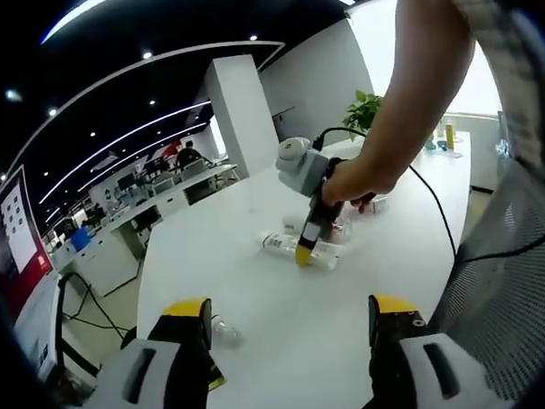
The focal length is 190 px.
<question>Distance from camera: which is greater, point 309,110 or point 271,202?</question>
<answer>point 309,110</answer>
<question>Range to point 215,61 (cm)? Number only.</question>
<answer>226</answer>
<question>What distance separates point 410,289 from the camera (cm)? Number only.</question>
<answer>19</answer>
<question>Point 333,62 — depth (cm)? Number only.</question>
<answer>218</answer>
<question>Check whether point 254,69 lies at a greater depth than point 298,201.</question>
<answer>yes</answer>
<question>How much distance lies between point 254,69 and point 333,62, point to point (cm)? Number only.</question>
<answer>127</answer>
